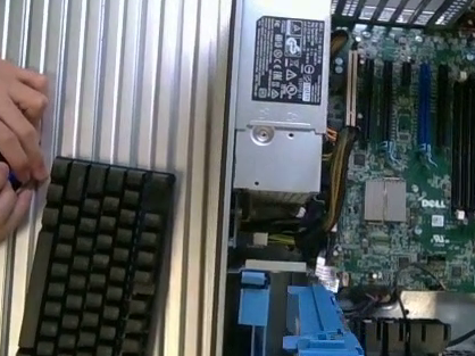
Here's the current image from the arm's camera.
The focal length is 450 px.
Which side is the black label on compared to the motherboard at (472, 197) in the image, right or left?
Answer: Left
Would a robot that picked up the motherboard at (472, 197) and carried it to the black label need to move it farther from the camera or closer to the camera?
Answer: Closer
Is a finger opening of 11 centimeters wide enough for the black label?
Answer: Yep
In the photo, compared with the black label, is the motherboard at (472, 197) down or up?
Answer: Down
